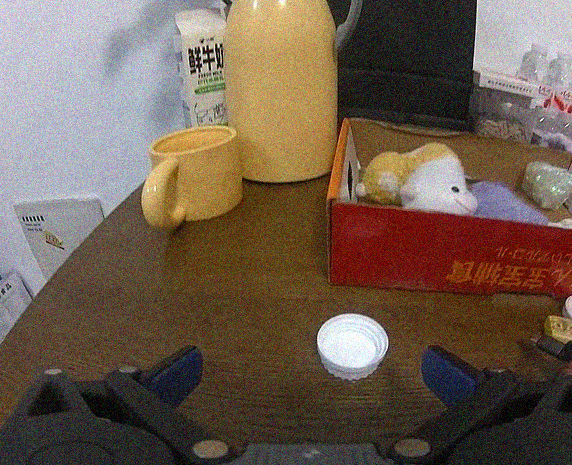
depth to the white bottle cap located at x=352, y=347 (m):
0.184
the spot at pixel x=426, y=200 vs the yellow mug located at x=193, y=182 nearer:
spot at pixel x=426, y=200
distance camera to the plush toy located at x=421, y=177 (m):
0.269
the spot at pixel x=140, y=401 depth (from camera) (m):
0.073
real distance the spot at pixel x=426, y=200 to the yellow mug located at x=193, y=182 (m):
0.214
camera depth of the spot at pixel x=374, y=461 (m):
0.051
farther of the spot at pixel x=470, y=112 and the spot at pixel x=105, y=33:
spot at pixel x=105, y=33
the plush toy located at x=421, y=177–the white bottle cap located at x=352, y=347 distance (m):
0.159
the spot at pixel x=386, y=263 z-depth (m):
0.232
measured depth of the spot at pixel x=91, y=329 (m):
0.228
